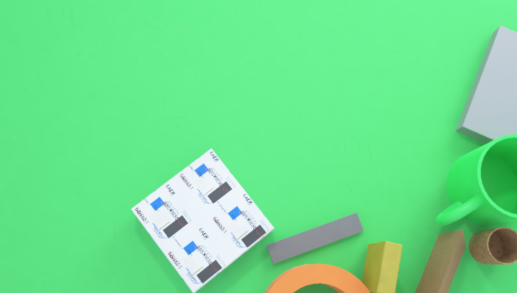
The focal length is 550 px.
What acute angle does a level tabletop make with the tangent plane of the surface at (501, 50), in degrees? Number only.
0
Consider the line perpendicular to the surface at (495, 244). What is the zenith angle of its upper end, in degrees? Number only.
0
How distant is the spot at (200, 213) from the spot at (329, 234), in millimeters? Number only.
131
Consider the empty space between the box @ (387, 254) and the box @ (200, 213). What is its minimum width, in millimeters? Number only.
97
